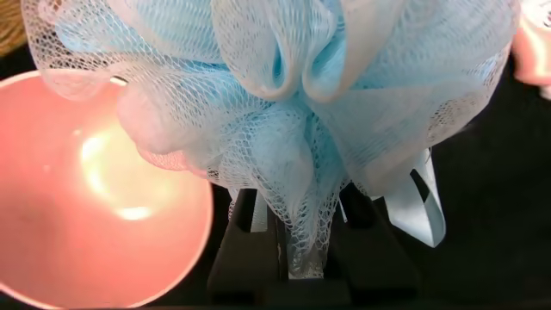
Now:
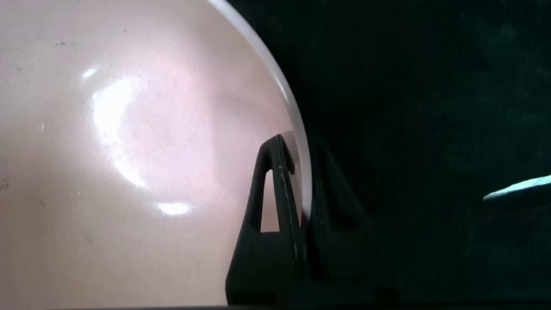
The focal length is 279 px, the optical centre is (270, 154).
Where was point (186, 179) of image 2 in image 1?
[137, 193]
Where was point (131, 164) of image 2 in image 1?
[100, 191]
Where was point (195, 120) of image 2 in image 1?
[135, 152]
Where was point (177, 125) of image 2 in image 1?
[125, 157]
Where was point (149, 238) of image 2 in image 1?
[116, 240]
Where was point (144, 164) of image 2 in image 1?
[108, 188]
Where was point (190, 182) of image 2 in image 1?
[139, 194]
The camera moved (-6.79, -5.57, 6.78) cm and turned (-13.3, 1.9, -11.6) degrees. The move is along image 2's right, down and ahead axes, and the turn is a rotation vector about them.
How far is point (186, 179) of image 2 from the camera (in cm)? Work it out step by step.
Match in image 1: (137, 193)
Lens distortion: small
Corrected for the turn = (137, 193) rotated by (13.3, -1.9, 11.6) degrees = (126, 99)
Parallax in y = 99 − 179 = -80 px
Pixels from centre = 99 − 154 = -55 px
Depth = (focal length × move down − pixels from centre × move ahead) / parallax = (279 × (-5.57) − (-55) × 6.78) / (-80) = (-1554.03 − (-372.9)) / (-80) = -1181.13 / (-80) = 14.8 cm
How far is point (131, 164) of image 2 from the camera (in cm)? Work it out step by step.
Match in image 1: (100, 191)
Lens distortion: small
Corrected for the turn = (100, 191) rotated by (13.3, -1.9, 11.6) degrees = (88, 89)
Parallax in y = 89 − 164 = -75 px
Pixels from centre = 89 − 154 = -65 px
Depth = (focal length × move down − pixels from centre × move ahead) / parallax = (279 × (-5.57) − (-65) × 6.78) / (-75) = (-1554.03 − (-440.7)) / (-75) = -1113.33 / (-75) = 14.8 cm
